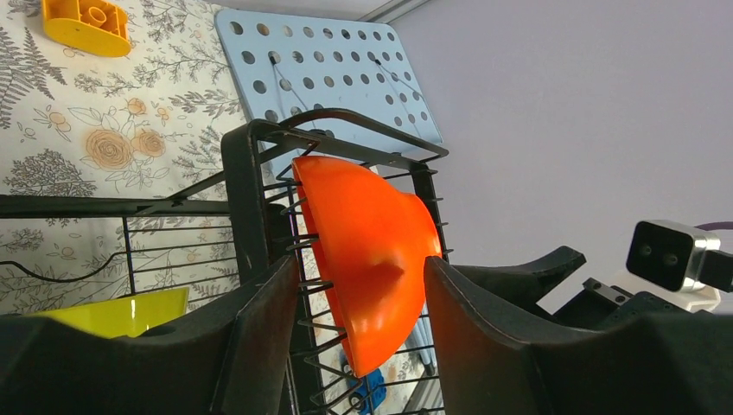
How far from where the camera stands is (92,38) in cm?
32.7

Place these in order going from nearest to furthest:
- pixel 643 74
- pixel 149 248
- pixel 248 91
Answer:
pixel 149 248, pixel 248 91, pixel 643 74

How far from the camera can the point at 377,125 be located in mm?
194

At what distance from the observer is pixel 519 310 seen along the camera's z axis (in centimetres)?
8.7

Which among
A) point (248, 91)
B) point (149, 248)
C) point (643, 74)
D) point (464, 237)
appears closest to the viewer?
point (149, 248)

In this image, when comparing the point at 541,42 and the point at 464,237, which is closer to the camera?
the point at 541,42

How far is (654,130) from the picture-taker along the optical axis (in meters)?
0.615

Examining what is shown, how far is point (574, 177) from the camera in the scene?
0.689 m

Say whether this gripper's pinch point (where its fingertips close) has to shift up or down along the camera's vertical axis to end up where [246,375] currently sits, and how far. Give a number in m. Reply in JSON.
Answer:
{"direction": "down", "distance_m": 0.018}

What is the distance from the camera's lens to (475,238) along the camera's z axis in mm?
804

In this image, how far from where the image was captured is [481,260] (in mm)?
813

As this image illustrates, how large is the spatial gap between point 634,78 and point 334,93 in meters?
0.495

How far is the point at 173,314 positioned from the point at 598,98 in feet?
2.328

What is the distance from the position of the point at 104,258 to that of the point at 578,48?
74.0 cm

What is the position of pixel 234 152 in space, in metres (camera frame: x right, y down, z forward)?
(-0.053, -0.023, 0.147)

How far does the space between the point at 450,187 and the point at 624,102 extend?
0.338 m

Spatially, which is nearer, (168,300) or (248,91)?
(168,300)

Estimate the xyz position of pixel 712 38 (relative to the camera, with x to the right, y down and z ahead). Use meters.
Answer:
(0.517, -0.259, 0.554)

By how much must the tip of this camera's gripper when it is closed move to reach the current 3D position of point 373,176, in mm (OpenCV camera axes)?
(5, -35, 26)

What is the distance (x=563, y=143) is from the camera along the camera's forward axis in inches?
26.86

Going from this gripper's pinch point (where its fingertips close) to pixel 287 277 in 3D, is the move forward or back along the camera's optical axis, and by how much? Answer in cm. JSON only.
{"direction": "back", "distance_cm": 2.4}

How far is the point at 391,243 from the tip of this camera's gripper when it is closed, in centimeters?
1.3

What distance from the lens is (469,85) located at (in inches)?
28.54

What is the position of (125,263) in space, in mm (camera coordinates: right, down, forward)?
(-219, 47, 332)

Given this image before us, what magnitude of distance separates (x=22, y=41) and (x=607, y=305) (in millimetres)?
499

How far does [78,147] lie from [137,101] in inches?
3.14

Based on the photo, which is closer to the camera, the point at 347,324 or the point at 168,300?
the point at 347,324
